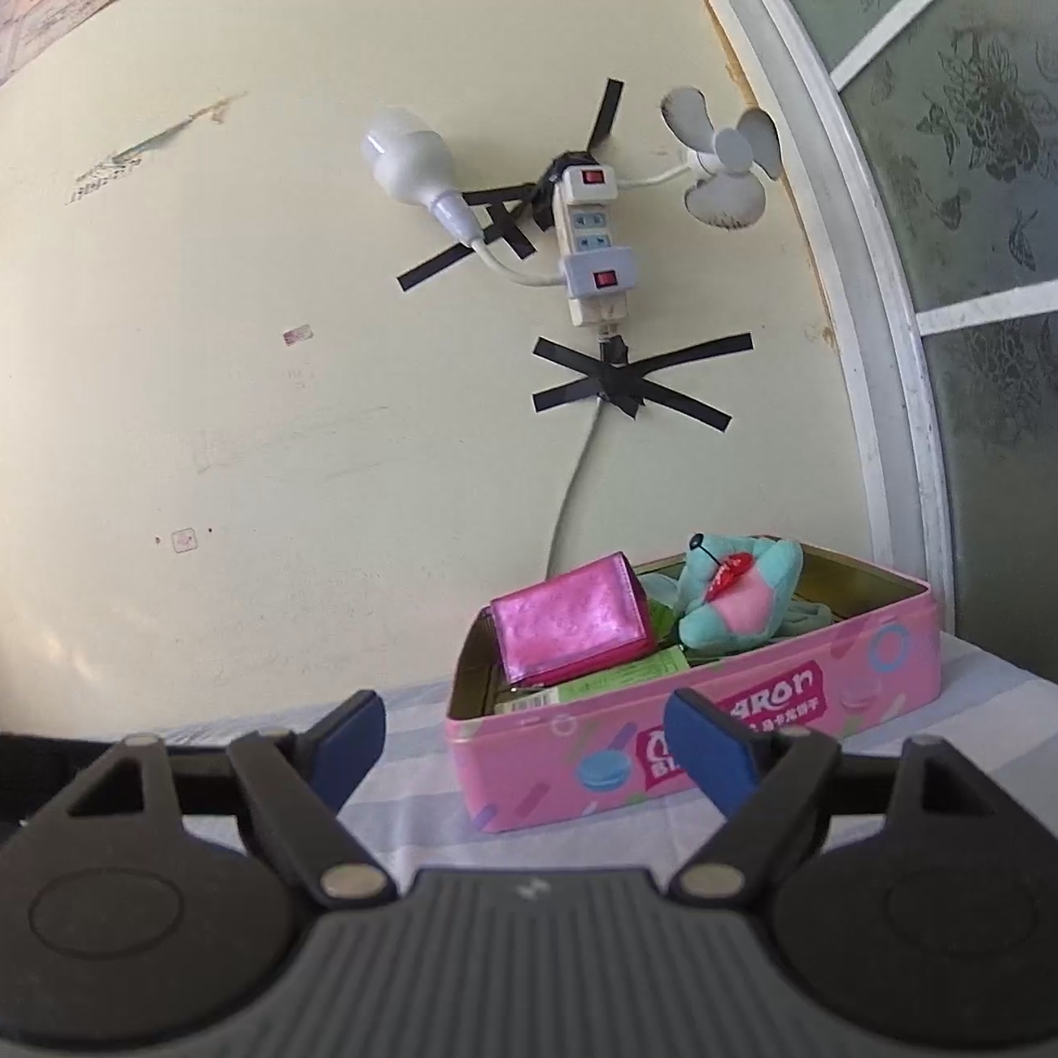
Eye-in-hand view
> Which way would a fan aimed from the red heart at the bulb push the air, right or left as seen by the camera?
Left.
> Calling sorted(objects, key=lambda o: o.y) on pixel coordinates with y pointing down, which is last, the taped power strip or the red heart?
The red heart.
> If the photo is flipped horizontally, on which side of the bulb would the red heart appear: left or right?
Left.
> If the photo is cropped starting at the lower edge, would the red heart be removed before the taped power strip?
Yes.
